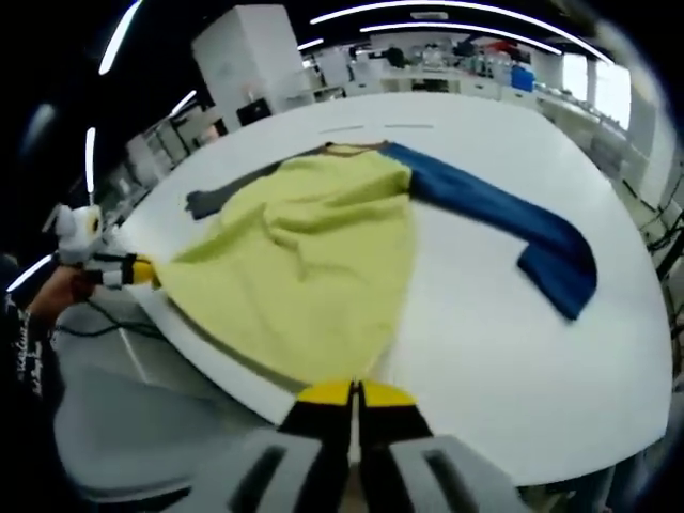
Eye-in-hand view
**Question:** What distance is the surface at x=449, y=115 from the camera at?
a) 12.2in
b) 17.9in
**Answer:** b

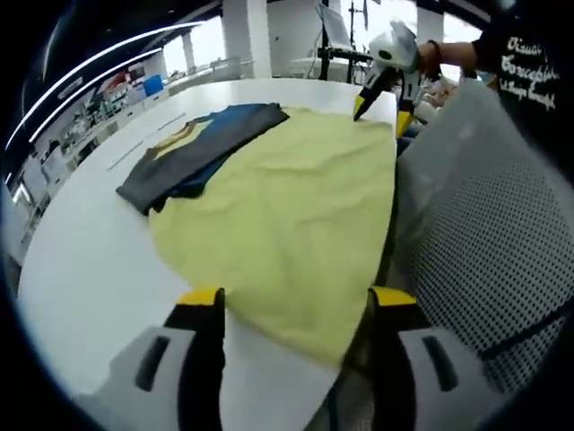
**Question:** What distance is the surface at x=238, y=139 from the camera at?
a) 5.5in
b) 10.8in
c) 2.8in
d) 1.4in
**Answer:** b

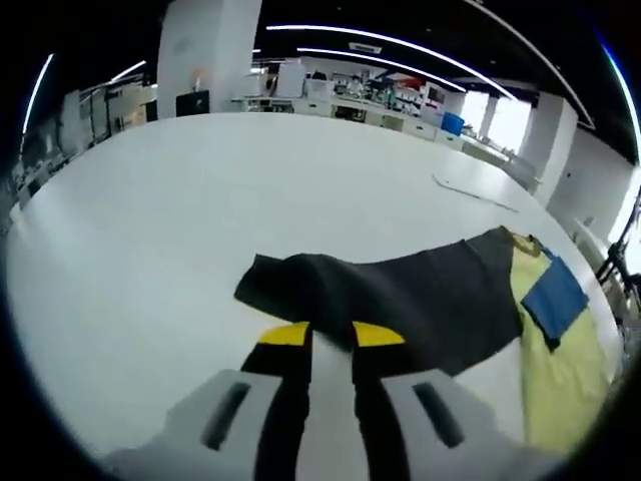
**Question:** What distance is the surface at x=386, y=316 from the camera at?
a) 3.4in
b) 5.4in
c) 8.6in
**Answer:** b

